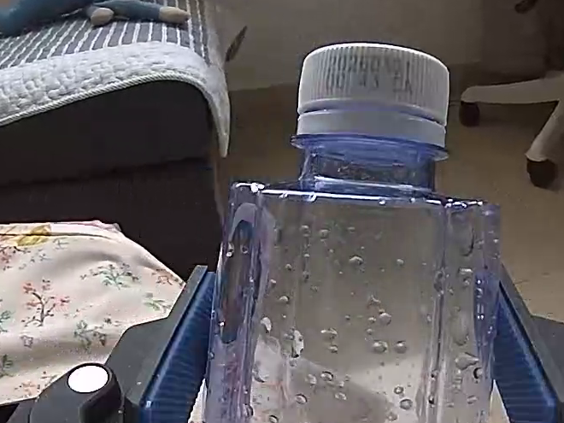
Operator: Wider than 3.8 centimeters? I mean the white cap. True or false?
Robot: False.
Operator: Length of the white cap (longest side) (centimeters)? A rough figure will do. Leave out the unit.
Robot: 3
